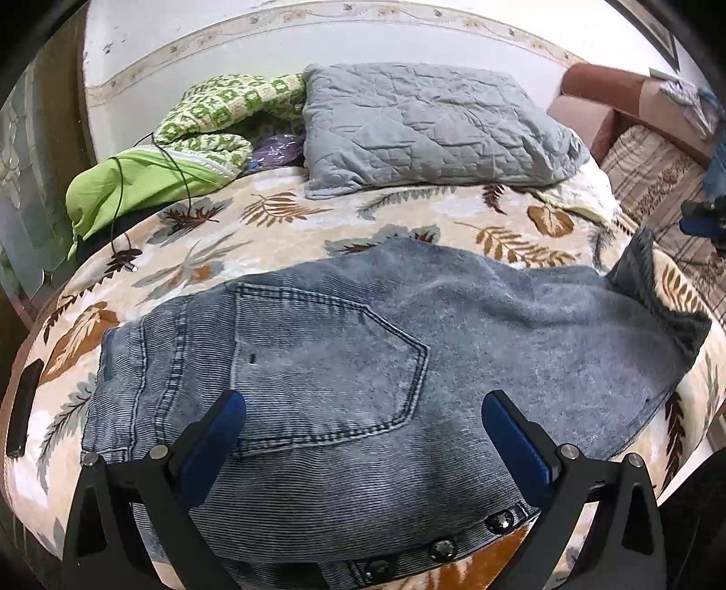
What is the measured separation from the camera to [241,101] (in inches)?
16.82

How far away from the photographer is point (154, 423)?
0.391 feet

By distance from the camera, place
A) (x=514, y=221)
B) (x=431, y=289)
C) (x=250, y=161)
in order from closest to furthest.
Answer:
(x=431, y=289)
(x=514, y=221)
(x=250, y=161)

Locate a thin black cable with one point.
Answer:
(122, 181)

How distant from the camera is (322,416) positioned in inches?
5.59

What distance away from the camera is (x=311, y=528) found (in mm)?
93

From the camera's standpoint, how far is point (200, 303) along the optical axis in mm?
169

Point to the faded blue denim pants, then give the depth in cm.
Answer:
(363, 363), 17.7 cm

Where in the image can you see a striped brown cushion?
(654, 177)

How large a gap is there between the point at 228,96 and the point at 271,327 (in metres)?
0.573

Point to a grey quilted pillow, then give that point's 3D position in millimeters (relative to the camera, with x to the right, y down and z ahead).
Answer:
(431, 132), at (129, -331, 423)

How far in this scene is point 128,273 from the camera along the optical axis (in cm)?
31.5

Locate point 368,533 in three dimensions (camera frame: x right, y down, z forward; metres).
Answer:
(0.003, 0.098, 0.095)

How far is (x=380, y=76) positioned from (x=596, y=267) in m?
0.576

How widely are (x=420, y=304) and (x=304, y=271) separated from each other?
0.091 meters

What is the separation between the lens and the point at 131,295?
26.9 centimetres

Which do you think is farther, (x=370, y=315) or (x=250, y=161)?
(x=250, y=161)

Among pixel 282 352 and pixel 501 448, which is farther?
pixel 282 352

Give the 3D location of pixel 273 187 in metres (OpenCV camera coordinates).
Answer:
(-0.176, -0.250, 0.497)

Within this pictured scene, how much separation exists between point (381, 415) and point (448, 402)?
41 millimetres

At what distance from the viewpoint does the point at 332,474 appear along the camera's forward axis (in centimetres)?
11.7
